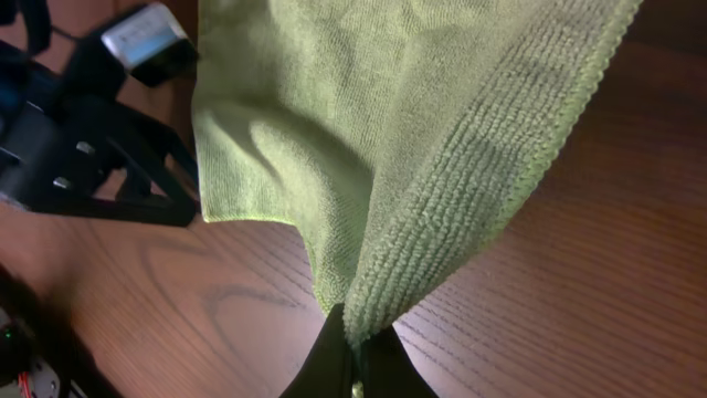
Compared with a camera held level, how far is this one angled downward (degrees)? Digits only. 62
